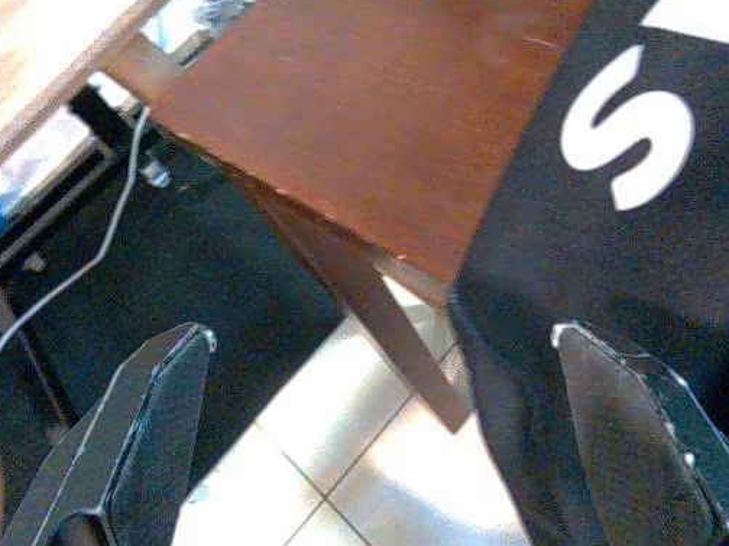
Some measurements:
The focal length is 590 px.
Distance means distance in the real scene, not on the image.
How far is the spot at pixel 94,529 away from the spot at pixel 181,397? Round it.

3 centimeters

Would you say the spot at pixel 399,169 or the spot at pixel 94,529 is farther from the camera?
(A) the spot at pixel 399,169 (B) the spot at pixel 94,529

A

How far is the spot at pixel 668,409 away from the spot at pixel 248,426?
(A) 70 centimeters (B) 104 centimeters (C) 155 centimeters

B

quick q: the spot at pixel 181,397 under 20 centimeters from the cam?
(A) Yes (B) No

A

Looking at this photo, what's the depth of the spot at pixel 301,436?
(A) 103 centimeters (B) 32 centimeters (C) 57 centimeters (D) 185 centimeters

A

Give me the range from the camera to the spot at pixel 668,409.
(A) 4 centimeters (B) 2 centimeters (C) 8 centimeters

C

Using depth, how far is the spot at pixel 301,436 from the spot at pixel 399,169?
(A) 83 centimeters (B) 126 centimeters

A

